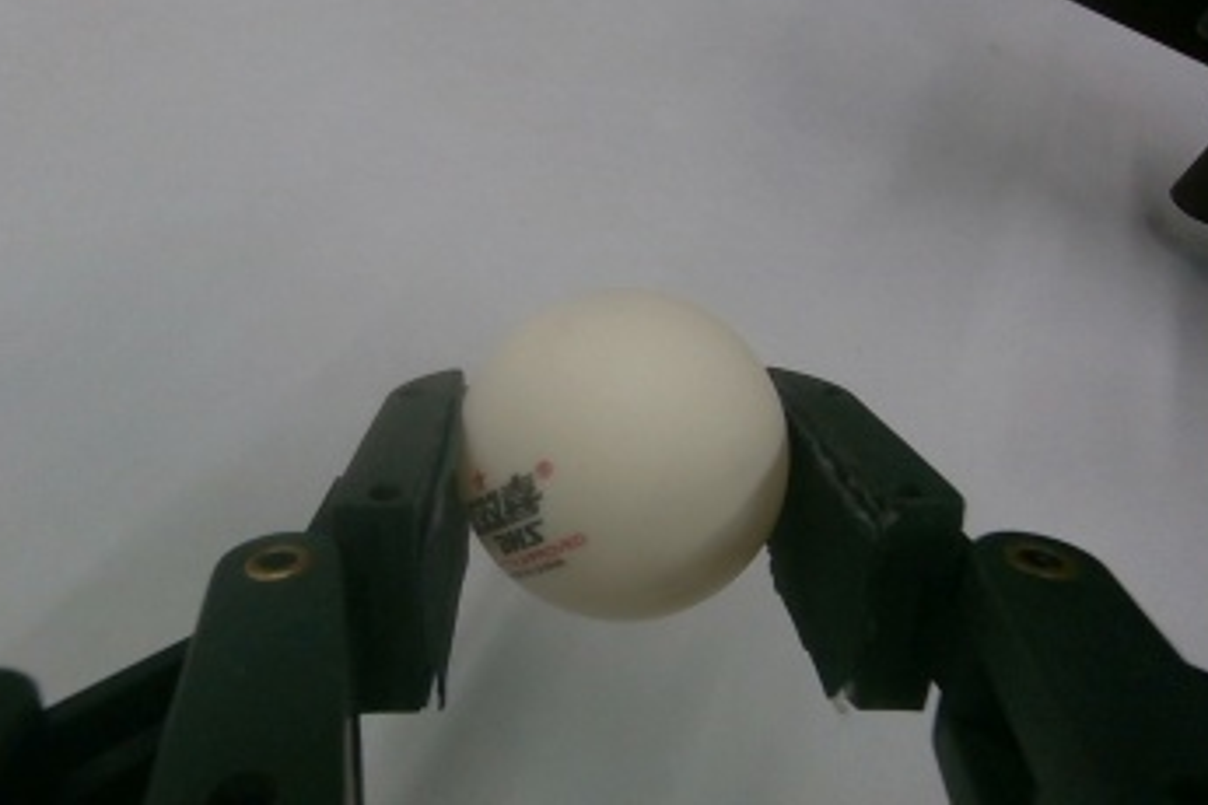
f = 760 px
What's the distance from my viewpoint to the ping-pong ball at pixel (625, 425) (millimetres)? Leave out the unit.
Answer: 71
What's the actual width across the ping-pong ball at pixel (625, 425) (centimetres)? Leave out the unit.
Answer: 3.3
